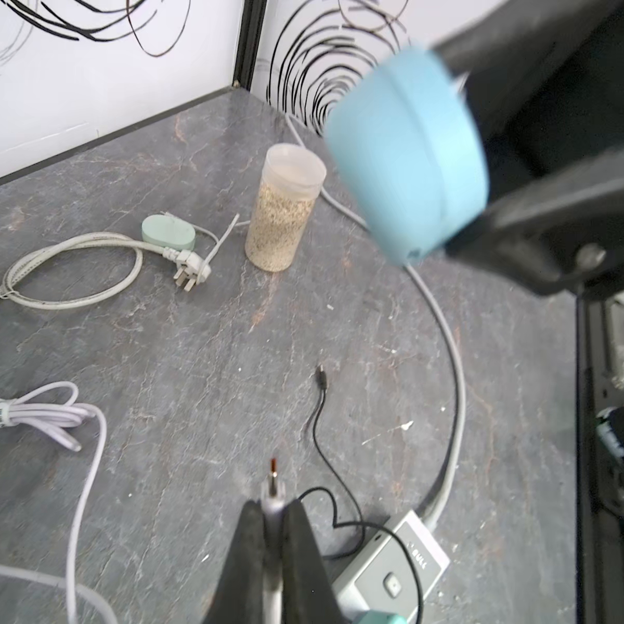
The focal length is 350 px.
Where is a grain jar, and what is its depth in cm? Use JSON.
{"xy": [286, 210], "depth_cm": 37.2}
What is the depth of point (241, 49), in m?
0.68
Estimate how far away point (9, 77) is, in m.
0.39
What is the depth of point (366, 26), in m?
0.58
